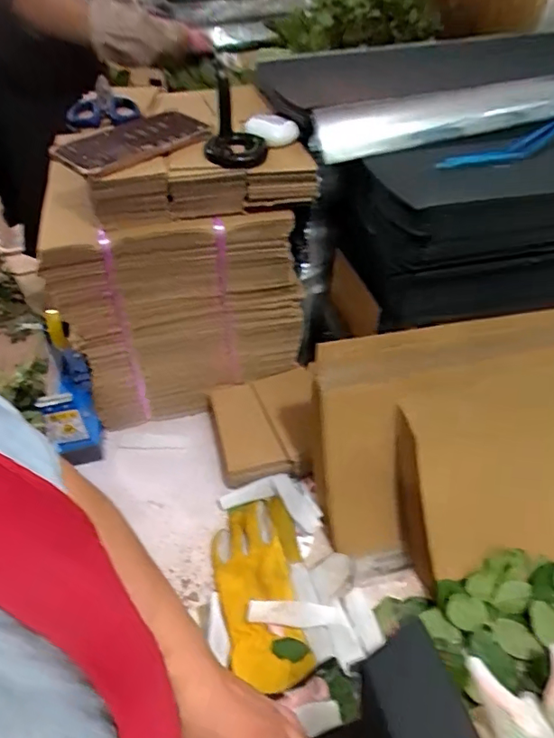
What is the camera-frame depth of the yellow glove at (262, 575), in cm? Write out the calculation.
Opposite edges: (246, 503), (278, 694)
Real size across the line of sight ≈ 21.1 cm
Size in pixels = √((278 − 246)² + (694 − 503)²) = 194 px
Focal length ≈ 510 px
Depth = focal length × real size / size in pixels = 510 × 21.1 / 194 = 55.5 cm
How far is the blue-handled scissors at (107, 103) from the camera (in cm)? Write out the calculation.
Opposite edges: (109, 82), (67, 128)
Real size across the line of sight ≈ 7.7 cm
Size in pixels = √((109 − 67)² + (128 − 82)²) = 62 px
Depth = focal length × real size / size in pixels = 510 × 7.7 / 62 = 63.3 cm
